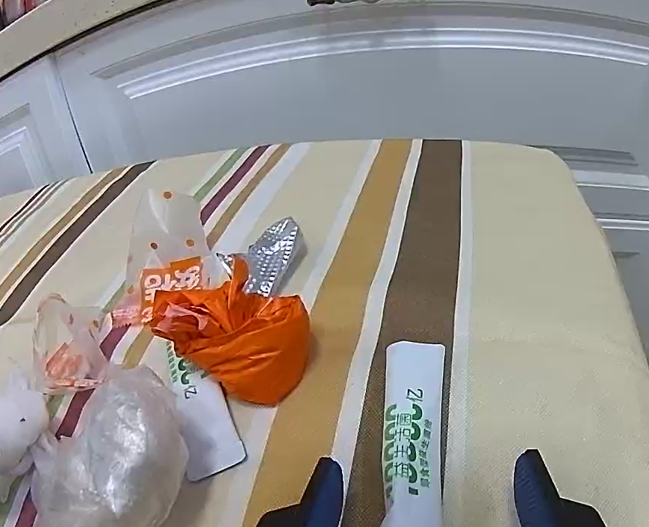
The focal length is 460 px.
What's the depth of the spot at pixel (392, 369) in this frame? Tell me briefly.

Around 158 millimeters.

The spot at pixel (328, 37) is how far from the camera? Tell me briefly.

435 millimeters.

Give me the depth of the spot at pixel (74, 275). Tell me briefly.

Roughly 282 millimeters from the viewpoint.

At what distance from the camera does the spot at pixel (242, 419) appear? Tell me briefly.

160 millimeters.

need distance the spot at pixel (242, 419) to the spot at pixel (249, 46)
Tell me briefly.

About 413 millimeters, straight-line.

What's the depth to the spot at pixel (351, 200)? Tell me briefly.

It's about 277 millimeters away.

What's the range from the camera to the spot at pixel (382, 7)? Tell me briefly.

The depth is 408 millimeters.

